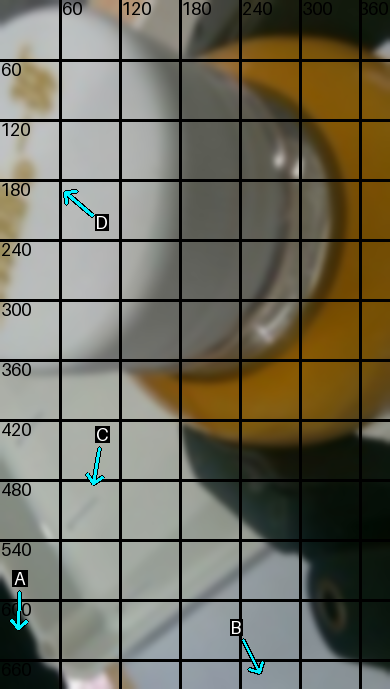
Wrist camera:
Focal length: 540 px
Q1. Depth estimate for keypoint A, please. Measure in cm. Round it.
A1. about 107 cm

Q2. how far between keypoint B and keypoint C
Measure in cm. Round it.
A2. about 13 cm

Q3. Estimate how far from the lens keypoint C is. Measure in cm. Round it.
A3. about 33 cm

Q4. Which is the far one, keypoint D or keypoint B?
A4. keypoint B

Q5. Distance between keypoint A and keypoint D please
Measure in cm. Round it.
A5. about 121 cm

